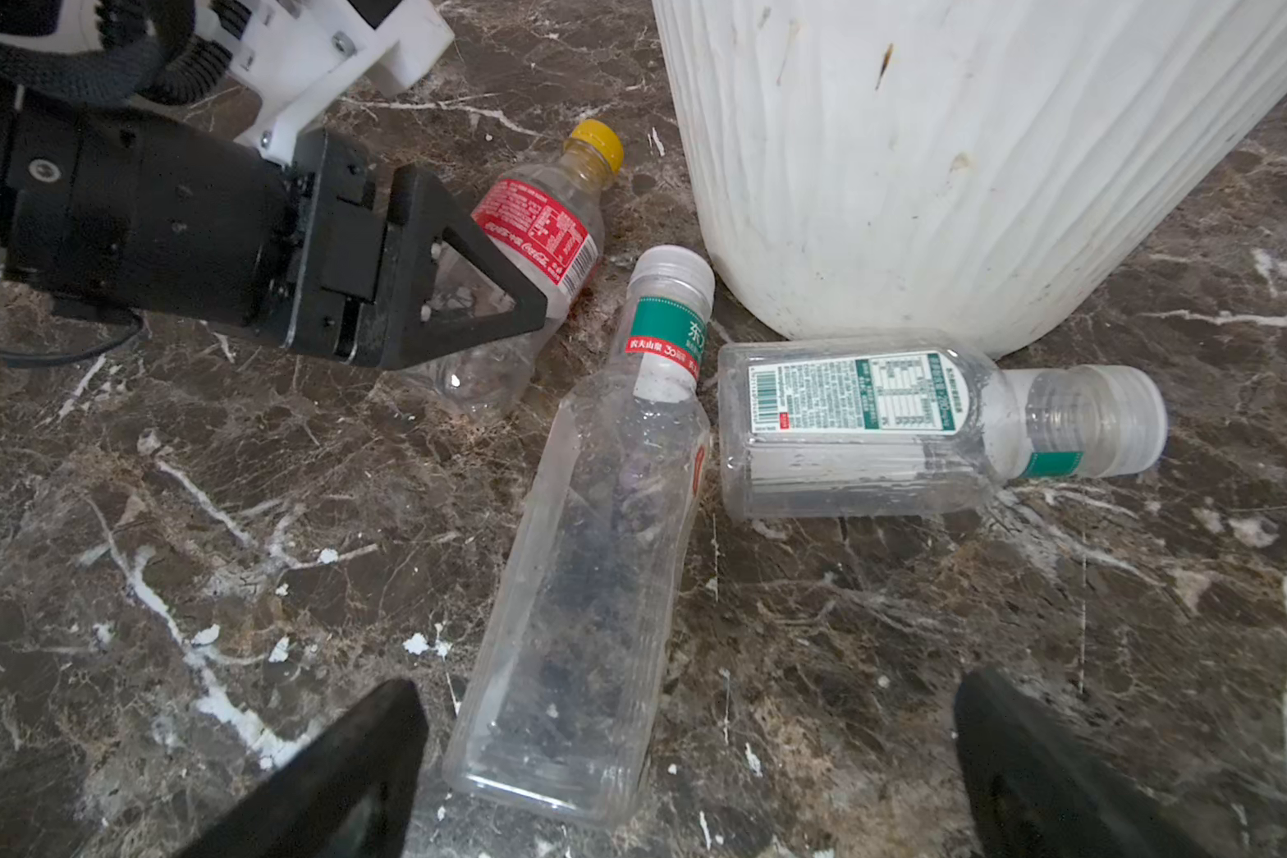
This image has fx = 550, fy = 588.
**How far is the label at pixel (900, 392) from the white cap at pixel (676, 262)? [cm] No need to be exact.**
11 cm

**Determine the physical width of the label at pixel (900, 392). [cm] No need to be exact.**
3 cm

**What's the biggest dimension of the label at pixel (900, 392)? [cm] No need to be exact.**
8 cm

**Tell me how far into the scene the yellow-capped bottle at pixel (539, 211) sits, measured from the camera. [cm] No need to be exact.**
25 cm

**Work out which of the white cap at pixel (676, 262) and the label at pixel (900, 392) is closer to the camera.**
the label

